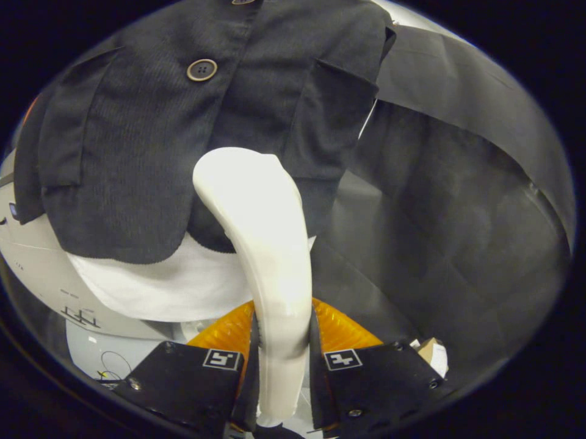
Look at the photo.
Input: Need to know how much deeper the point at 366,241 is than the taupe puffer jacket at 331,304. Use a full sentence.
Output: This image doesn't seem to have a taupe puffer jacket in it.
